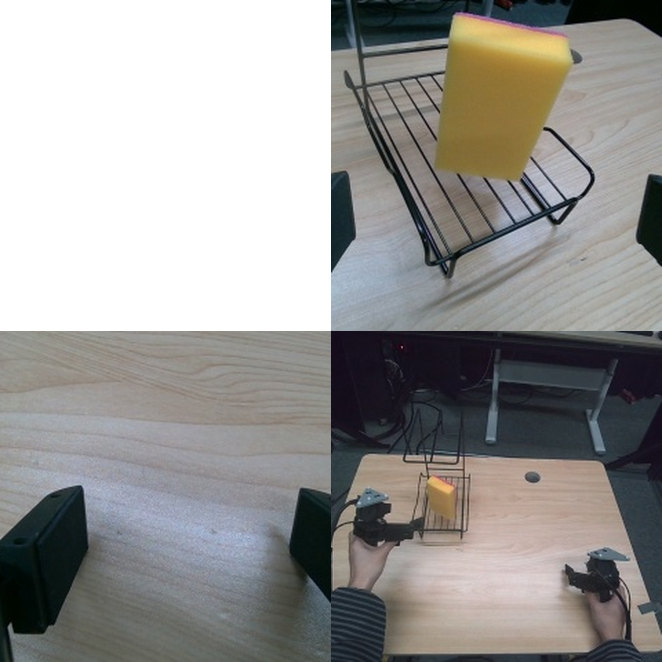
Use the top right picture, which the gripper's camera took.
the yellow sponge at (499,97)_width: 2.7 inches
the yellow sponge at (499,97) observed depth: 7.1 inches
